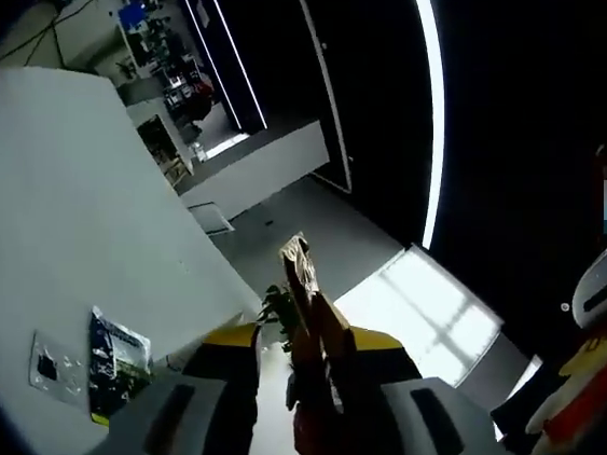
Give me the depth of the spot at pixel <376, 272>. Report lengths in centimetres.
It's about 281.3 centimetres away.
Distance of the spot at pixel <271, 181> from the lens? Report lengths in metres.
Close to 3.217 metres.
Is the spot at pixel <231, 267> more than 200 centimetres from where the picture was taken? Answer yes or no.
No.
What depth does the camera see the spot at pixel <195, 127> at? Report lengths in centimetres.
The spot at pixel <195, 127> sits about 331.2 centimetres away.
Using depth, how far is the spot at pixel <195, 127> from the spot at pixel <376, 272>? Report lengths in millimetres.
They're about 3640 millimetres apart.
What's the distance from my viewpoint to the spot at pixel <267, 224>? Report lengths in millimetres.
3761 millimetres, roughly.
